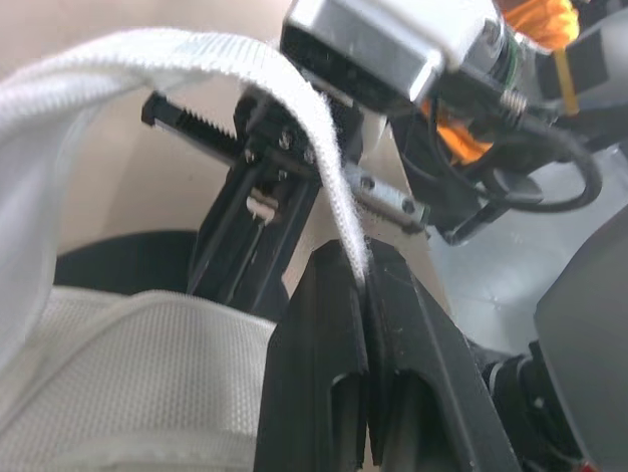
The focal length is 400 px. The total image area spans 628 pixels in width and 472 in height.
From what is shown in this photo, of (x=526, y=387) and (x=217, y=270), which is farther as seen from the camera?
(x=526, y=387)

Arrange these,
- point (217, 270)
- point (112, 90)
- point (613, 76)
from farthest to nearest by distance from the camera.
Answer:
point (613, 76) → point (217, 270) → point (112, 90)

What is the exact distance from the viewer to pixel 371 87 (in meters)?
0.106

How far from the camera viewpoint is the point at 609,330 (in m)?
0.245

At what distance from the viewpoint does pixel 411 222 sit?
0.472 ft

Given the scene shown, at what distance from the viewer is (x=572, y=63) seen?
28.3 centimetres

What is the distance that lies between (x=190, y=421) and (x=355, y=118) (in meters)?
0.103

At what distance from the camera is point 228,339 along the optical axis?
107 mm

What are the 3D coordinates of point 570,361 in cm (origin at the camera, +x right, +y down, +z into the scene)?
(17.6, 8.6, 26.9)

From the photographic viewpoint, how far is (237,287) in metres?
0.121

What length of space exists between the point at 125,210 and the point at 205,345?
9.2 cm

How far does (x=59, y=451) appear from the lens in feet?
0.262

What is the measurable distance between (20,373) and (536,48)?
0.352 meters

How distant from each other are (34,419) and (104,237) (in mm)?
85

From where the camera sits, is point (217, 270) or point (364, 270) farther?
point (217, 270)

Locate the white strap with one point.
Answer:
(195, 54)

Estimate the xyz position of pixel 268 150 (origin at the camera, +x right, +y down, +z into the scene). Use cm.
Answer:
(-1.5, -2.9, 13.2)

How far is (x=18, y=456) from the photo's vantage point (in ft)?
0.260
